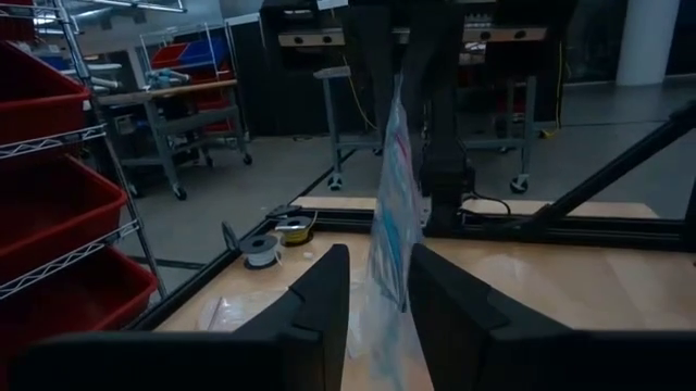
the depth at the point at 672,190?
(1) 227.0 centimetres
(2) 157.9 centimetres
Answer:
(1) 227.0 centimetres
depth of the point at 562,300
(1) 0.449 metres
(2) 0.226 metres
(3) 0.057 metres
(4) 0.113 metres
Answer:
(1) 0.449 metres
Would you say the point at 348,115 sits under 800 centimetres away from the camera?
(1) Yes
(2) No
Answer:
(1) Yes
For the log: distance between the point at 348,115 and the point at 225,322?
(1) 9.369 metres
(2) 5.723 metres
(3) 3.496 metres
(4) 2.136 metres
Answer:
(3) 3.496 metres
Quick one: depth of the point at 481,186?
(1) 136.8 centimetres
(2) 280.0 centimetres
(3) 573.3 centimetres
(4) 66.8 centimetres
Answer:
(2) 280.0 centimetres
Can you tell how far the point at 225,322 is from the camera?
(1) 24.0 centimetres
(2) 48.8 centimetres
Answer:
(2) 48.8 centimetres
